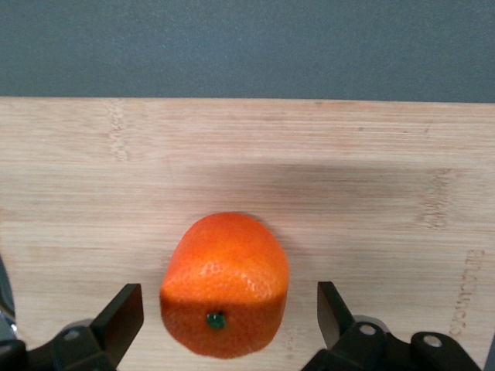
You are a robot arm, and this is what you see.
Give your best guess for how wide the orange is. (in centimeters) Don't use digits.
six centimetres

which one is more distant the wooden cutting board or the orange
the wooden cutting board

